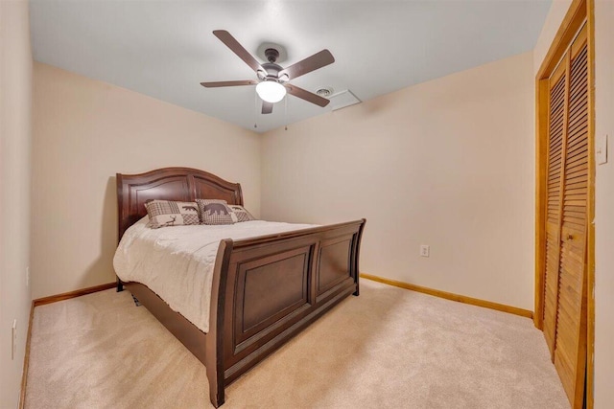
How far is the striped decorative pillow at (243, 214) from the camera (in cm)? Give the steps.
Endpoints: (228, 205), (255, 219)
Physical span ≈ 42.8 cm
Span in the image = √((255 - 228)² + (219 - 205)²) = 30 px
Focal length ≈ 230 px
Distance from the camera = focal length × physical span / span in the image = 230 × 42.8 / 30 = 328.1 cm
